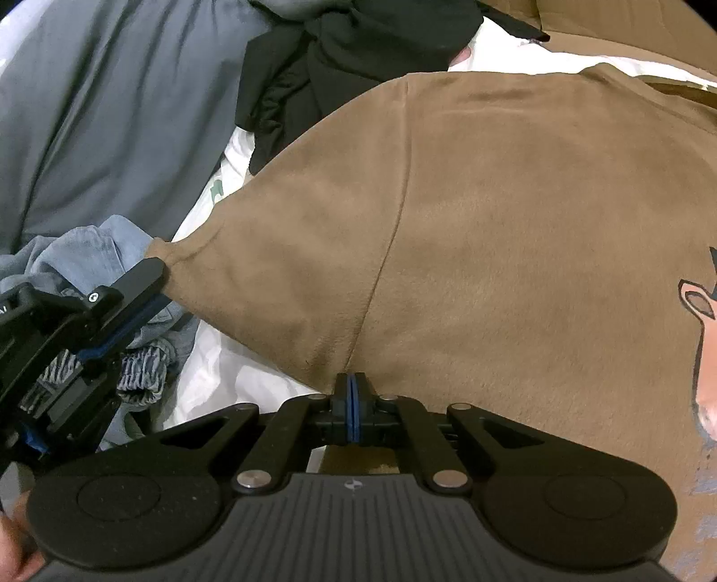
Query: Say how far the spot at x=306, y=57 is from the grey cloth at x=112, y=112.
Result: Roughly 0.243 meters
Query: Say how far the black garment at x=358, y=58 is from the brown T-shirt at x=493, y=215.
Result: Roughly 0.193 meters
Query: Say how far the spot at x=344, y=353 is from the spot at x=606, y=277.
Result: Roughly 0.136 meters
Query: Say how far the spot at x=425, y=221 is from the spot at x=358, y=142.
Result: Roughly 0.089 meters
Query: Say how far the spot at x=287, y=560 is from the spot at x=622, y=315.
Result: Roughly 0.153 meters
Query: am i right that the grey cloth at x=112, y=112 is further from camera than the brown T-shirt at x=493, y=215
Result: Yes
